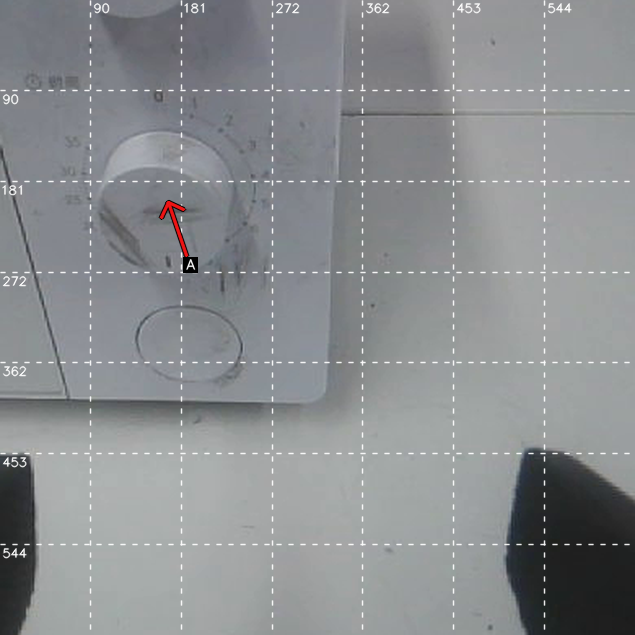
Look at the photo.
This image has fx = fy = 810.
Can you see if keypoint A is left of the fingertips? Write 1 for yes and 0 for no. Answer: 1
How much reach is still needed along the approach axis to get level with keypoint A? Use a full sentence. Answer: The remaining forward travel before the fingers are even with keypoint A is 11 centimeters.
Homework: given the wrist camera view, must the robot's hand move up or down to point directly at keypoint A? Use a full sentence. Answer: To face keypoint A head-on, the arm should shift in its camera frame up.
